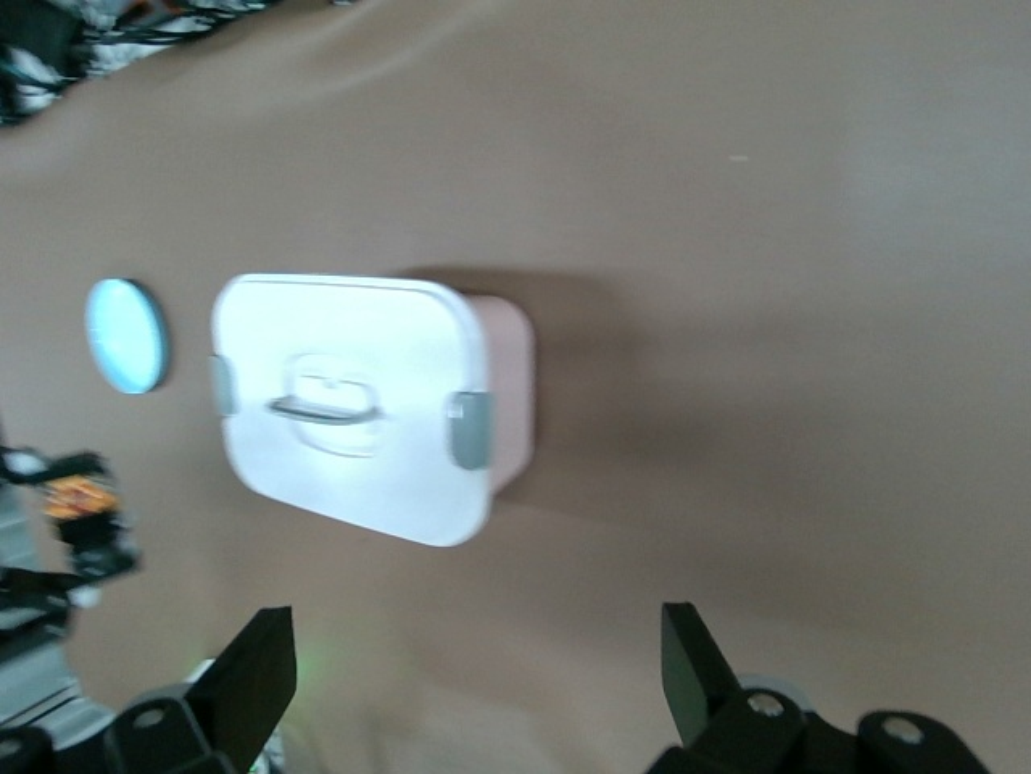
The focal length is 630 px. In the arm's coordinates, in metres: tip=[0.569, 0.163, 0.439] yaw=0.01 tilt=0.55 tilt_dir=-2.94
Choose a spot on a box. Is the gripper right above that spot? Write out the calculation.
Box: pixel (356, 403)
Going straight down, the gripper lands at: (767, 362)
Offset right in the image ≈ -0.328 m
Offset up in the image ≈ -0.042 m
Image right, in the arm's axes = (cos(yaw), sin(yaw)) = (cos(0.01), sin(0.01)) = (1.000, 0.010)
Image up, in the arm's axes = (-sin(yaw), cos(yaw)) = (-0.010, 1.000)
Move = offset right × image right + offset up × image up = -0.328 × (1.000, 0.010) + (-0.042) × (-0.010, 1.000) = (-0.328, -0.045) m
Target = tip + move = (0.569, 0.163) + (-0.328, -0.045) = (0.241, 0.118) m
Length of the move = √((-0.328)² + (-0.045)²) = 0.331 m
Lined up (within 0.02 m)? 0.331 ≥ 0.02, so no
